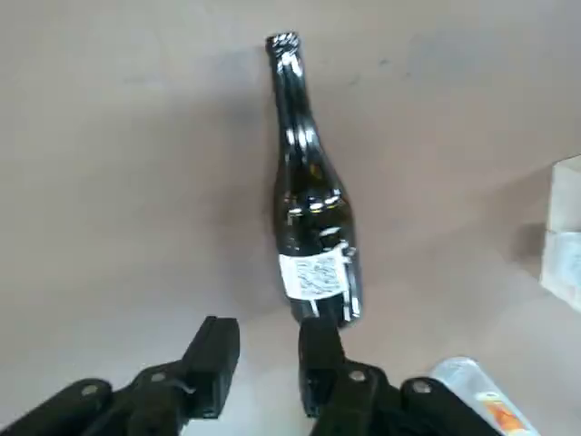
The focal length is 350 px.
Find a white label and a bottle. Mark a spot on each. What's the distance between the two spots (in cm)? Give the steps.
White label: pixel (311, 277), depth ~ 34.9 cm
Bottle: pixel (313, 222), depth ~ 33.8 cm
Offset in the image plane ~ 5.4 cm
Depth offset = 34.9 - 33.8 = 1.1 cm
Straight-line distance = sqrt(offset in the image plane**2 + depth offset**2) = sqrt(5.4**2 + 1.1**2) = 5.5 cm
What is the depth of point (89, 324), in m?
0.41
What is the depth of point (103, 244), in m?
0.37
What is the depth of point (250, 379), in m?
0.49
